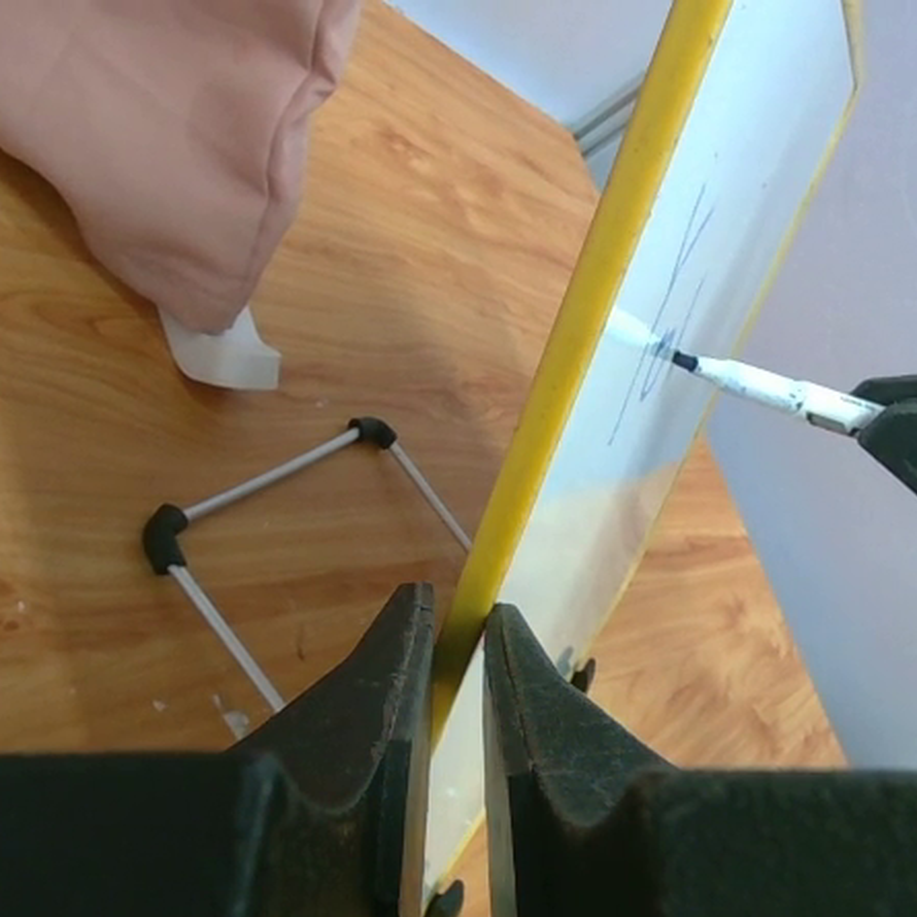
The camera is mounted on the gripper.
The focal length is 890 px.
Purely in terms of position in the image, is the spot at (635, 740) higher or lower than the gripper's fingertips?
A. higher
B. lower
B. lower
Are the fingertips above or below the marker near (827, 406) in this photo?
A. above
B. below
B. below
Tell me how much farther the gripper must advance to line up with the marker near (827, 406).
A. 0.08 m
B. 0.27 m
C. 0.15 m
A. 0.08 m
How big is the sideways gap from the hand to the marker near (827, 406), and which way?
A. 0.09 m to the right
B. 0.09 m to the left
A. 0.09 m to the right
